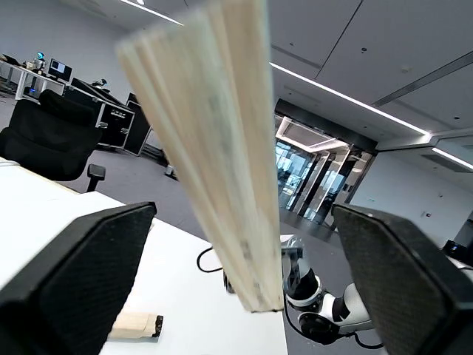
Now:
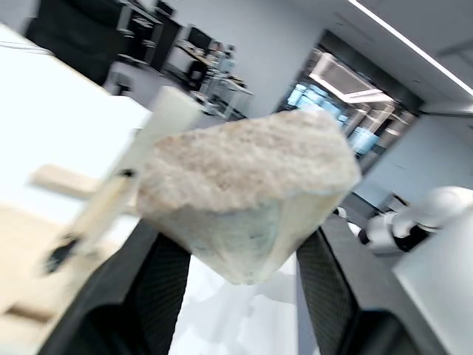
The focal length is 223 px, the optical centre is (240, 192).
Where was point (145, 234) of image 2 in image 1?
on the gripper
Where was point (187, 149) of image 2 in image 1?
moved
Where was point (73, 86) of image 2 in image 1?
[43, 193]
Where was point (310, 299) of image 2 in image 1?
on the gripper
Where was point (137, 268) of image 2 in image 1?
on the gripper
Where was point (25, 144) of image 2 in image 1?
out of view
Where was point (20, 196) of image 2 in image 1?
out of view
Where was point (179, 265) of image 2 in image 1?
on the gripper
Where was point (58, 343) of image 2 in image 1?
on the gripper
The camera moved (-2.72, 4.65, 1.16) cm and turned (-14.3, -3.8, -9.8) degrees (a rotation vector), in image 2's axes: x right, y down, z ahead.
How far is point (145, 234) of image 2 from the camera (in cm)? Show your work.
In image 1: it moves with the camera, so can't triangulate
Depth ≈ 6.7 cm
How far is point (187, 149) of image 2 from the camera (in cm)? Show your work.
In image 1: it moved, so can't triangulate
Depth ≈ 5.9 cm
